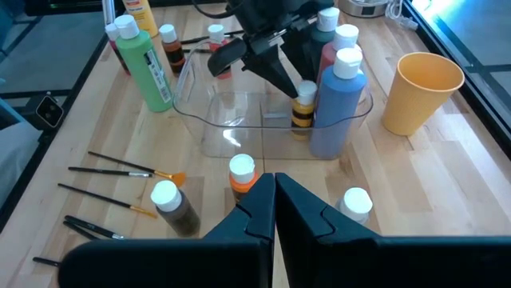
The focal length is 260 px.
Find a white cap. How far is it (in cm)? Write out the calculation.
Pixel: (165, 195)
Edge pixels: (156, 185), (177, 207)
Apparent span = √((177 − 156)² + (207 − 185)²) = 30 px
Physical span ≈ 3.1 cm
Distance = focal length × physical span / apparent span = 260 × 3.1 / 30 = 26.9 cm
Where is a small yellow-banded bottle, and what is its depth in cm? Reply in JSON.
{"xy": [307, 88], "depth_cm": 33.9}
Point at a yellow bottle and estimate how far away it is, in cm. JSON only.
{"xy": [142, 16], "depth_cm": 58.8}
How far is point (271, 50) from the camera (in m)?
0.30
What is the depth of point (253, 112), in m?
0.46
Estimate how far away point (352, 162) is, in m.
0.39
